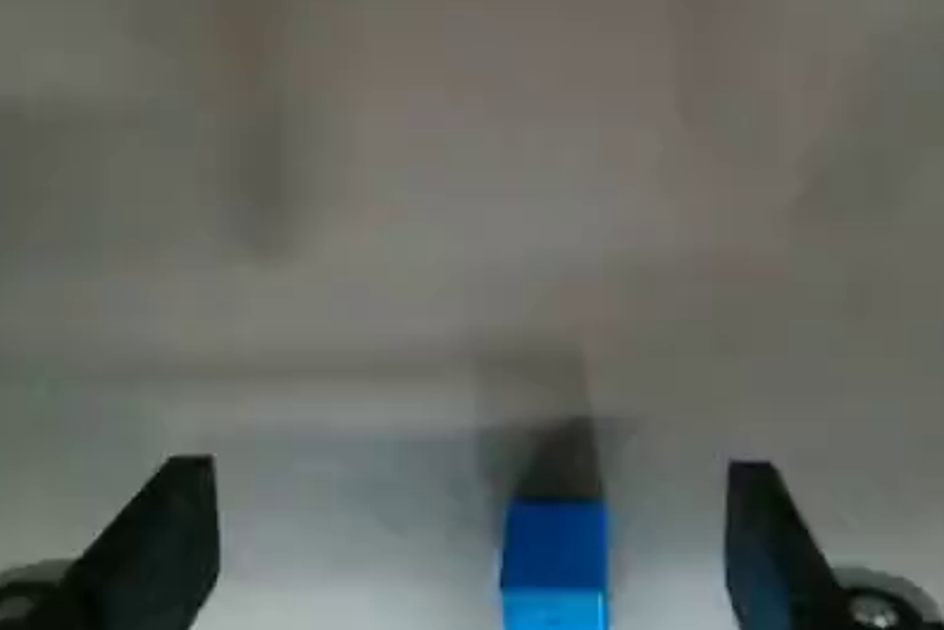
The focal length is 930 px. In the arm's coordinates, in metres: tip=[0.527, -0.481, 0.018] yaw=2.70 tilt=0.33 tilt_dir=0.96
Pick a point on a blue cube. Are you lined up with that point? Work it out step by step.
Blue cube: at (556, 609)
Spot straight below the gripper: (488, 415)
Offset right in the image ~ 0.014 m
Offset up in the image ~ -0.022 m
Image right, in the arm's axes = (cos(yaw), sin(yaw)) = (cos(2.70), sin(2.70)) = (-0.904, 0.427)
Image up, in the arm's axes = (-sin(yaw), cos(yaw)) = (-0.427, -0.904)
Move = offset right * image right + offset up * image up = 0.014 * (-0.904, 0.427) + (-0.022) * (-0.427, -0.904) = (-0.003, 0.026) m
Target = tip + move = (0.527, -0.481) + (-0.003, 0.026) = (0.524, -0.455) m
Length of the move = sqrt((-0.003)**2 + 0.026**2) = 0.026 m
Lined up (within 0.02 m)? 0.026 >= 0.02, so no
